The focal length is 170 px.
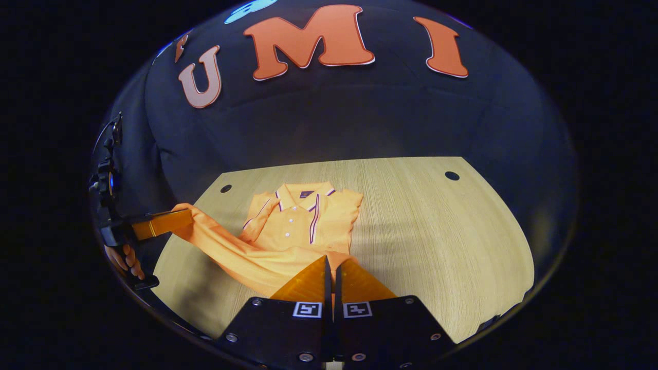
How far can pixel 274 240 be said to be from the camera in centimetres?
32.2

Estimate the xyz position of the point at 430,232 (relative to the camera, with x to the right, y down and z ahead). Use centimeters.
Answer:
(20.4, 9.8, 28.2)

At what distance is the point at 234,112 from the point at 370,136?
46.6 cm

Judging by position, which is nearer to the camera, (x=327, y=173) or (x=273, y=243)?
(x=273, y=243)

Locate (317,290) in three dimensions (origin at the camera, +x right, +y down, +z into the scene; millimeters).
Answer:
(-8, 73, 87)

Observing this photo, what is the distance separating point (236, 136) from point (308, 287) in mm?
612

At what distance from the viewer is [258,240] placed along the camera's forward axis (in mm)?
322

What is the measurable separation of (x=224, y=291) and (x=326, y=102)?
57.8 cm

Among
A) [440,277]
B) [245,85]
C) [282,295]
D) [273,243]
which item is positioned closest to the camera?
[282,295]

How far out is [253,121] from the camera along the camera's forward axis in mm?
465

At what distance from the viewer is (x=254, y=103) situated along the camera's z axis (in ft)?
1.349

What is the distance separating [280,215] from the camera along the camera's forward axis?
1.254 feet

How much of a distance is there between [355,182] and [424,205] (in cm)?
20.0

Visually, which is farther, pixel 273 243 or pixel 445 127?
pixel 445 127

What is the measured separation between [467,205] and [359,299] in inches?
15.79

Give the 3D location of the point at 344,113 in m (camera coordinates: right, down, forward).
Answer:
(0.043, -0.250, 0.435)

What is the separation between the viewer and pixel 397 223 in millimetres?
319

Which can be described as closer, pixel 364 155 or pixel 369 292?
pixel 369 292

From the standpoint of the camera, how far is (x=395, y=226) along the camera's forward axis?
0.315m

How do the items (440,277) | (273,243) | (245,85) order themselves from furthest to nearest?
(245,85) → (273,243) → (440,277)

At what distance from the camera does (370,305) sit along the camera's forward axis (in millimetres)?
63

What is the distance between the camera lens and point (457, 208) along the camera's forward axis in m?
0.309

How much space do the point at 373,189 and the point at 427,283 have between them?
291 mm
